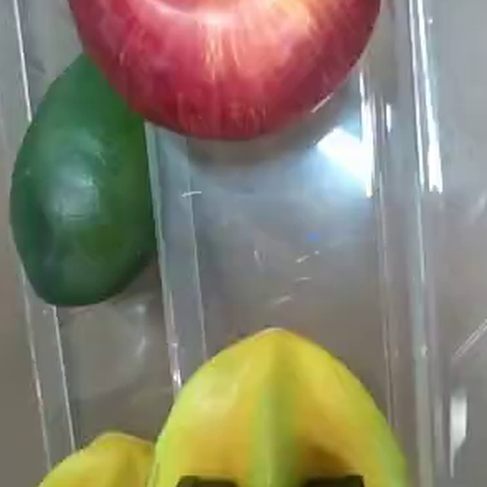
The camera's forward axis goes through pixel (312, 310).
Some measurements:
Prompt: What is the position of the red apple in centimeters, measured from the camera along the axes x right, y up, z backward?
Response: (-2.1, 6.5, -13.6)

